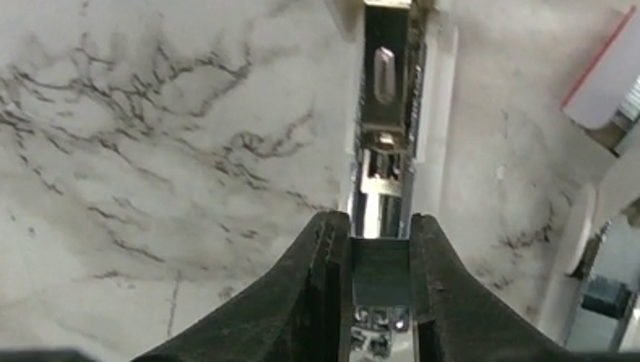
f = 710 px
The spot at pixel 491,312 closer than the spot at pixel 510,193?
Yes

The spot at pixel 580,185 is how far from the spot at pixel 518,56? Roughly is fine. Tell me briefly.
approx 42 mm

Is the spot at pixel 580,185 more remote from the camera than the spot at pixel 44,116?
No

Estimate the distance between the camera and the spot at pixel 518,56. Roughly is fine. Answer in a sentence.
I'd say 196 mm.

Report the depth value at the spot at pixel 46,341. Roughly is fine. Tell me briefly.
252 mm or so.

